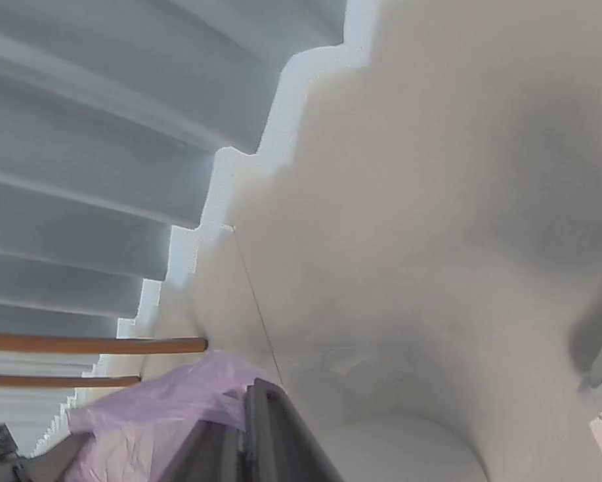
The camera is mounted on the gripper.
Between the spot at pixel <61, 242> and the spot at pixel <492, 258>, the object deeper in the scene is the spot at pixel <61, 242>.
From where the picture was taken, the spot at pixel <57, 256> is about 555 millimeters away.
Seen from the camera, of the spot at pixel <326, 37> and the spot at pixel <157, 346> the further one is the spot at pixel <157, 346>.
